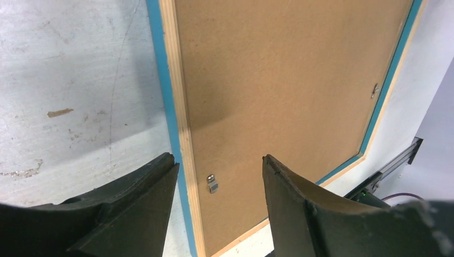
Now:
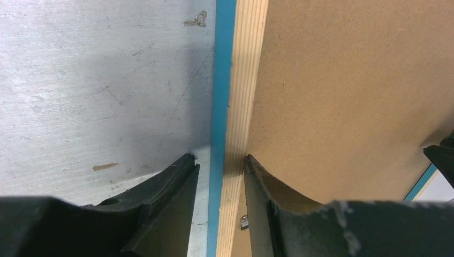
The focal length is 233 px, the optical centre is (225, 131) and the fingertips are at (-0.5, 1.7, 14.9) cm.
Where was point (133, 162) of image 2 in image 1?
[89, 108]
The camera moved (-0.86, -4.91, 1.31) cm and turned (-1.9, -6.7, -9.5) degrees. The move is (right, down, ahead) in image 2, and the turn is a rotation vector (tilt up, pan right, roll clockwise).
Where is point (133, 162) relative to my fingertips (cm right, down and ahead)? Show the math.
Match in image 1: (89, 108)
Lens distortion: small
Corrected for the turn = (89, 108) rotated by (1.9, 6.7, 9.5) degrees = (128, 83)
Disparity in y = 83 - 162 = -79 px
Pixels from centre = 83 - 131 = -48 px
Depth = (focal length * move down - pixels from centre * move ahead) / disparity = (233 * (-4.91) - (-48) * 1.31) / (-79) = (-1144.03 - (-62.88)) / (-79) = -1081.15 / (-79) = 13.7 cm
Right of the camera = (x - centre x) * depth / focal length = (133 - 225) * 13.7 / 233 = -5.4 cm
Down from the camera = (y - centre y) * depth / focal length = (162 - 131) * 13.7 / 233 = 1.8 cm
From the fingertips = (right, down, depth) - fingertips = (-5.4, 1.8, 13.7) - (-0.5, 1.7, 14.9) = (-4.9, 0.1, -1.2) cm
Would closing now pinch that exact spot? maybe
